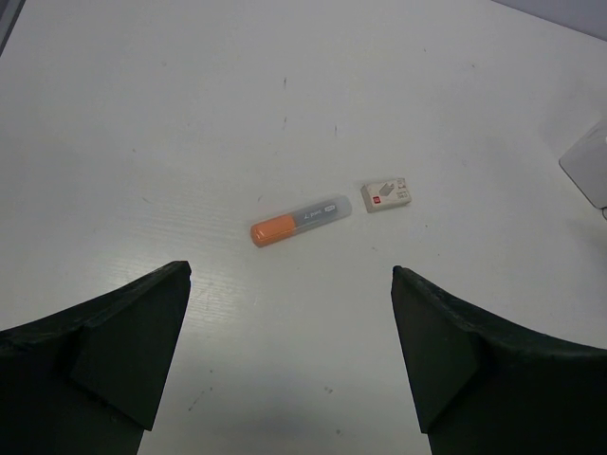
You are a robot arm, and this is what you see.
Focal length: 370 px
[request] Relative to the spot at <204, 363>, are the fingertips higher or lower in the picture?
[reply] higher
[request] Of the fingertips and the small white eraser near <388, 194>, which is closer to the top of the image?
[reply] the small white eraser near <388, 194>
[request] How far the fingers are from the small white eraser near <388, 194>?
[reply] 30.8 centimetres
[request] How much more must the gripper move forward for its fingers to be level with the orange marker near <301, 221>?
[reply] 18.0 centimetres
